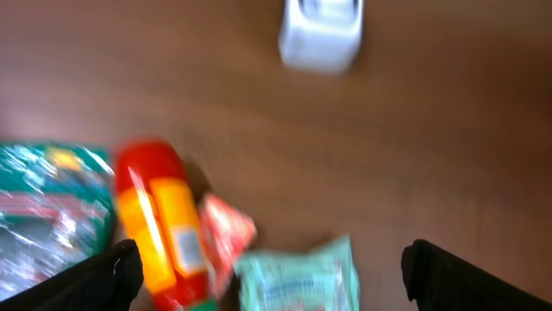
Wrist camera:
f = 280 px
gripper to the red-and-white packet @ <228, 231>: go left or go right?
left
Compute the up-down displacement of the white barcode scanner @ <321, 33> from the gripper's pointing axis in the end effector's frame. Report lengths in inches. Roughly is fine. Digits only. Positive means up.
2
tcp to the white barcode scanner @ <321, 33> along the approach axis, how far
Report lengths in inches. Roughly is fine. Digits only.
11
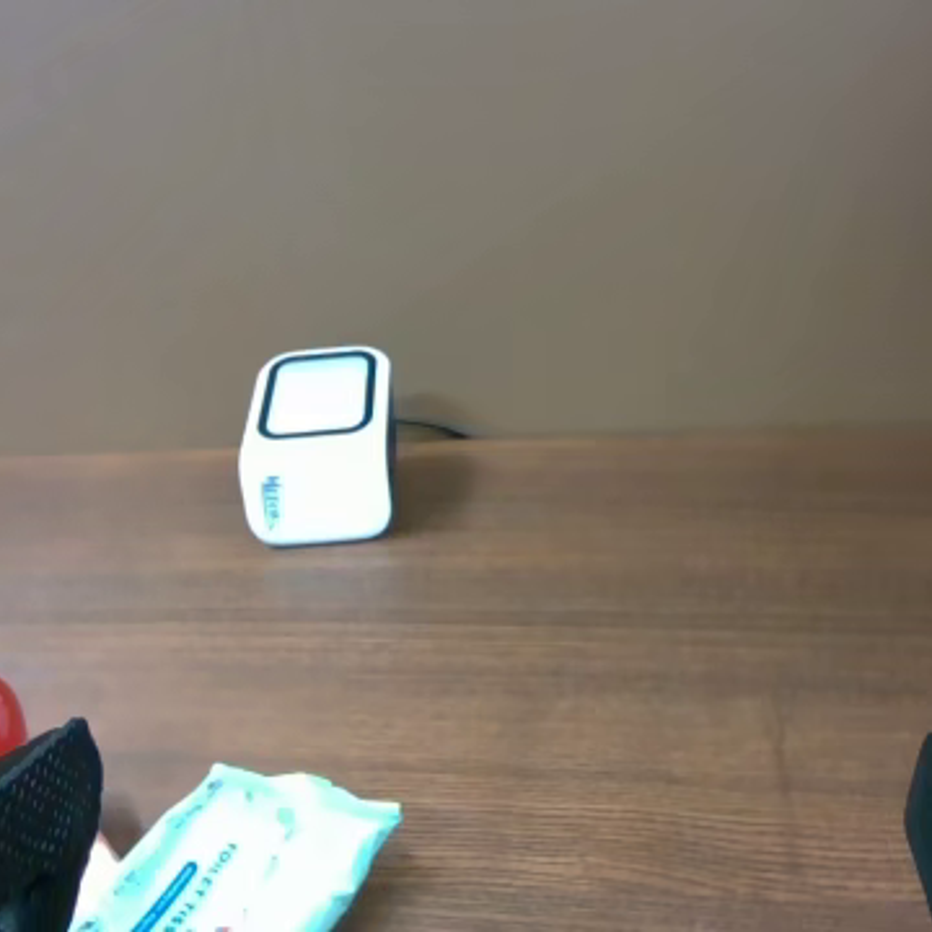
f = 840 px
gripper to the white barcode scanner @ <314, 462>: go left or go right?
left
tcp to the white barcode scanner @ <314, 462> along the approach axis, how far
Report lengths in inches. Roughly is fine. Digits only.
15
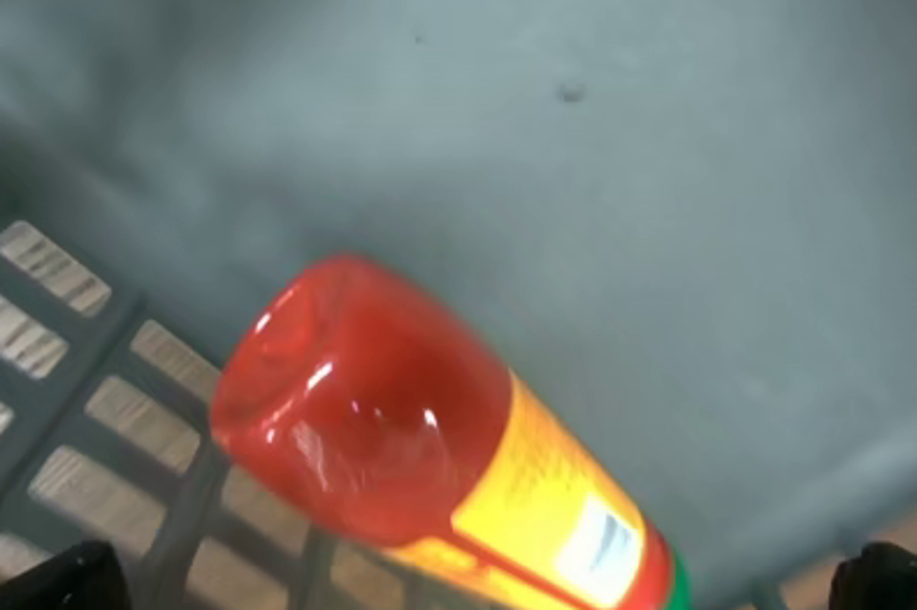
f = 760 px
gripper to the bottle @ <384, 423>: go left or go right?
left
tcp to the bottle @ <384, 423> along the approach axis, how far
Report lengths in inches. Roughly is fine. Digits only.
3
